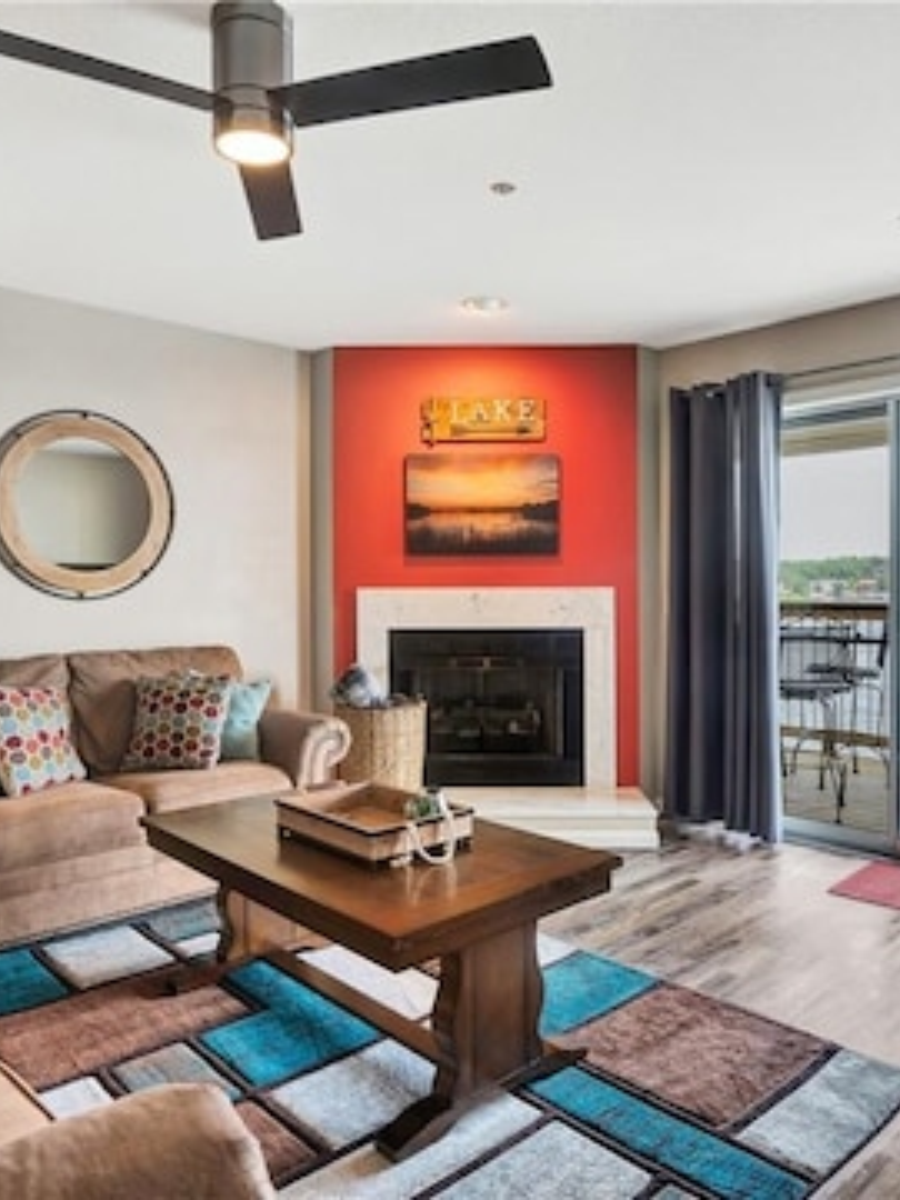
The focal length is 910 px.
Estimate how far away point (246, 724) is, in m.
3.740
